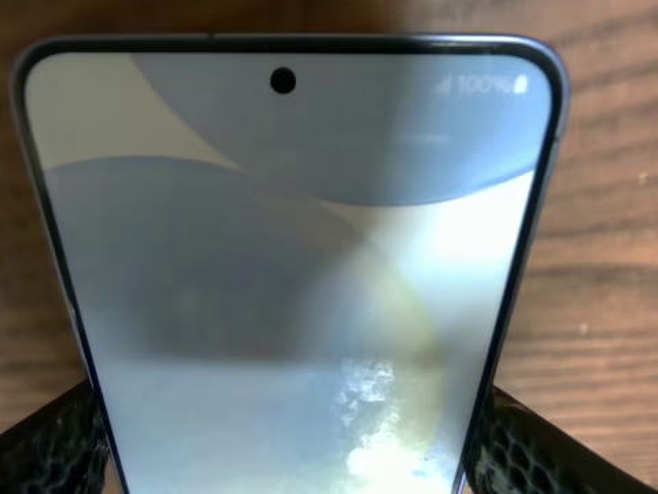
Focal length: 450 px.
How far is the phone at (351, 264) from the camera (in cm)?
7.2
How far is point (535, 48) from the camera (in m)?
0.056
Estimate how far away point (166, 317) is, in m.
0.076
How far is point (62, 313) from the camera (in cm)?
8.8
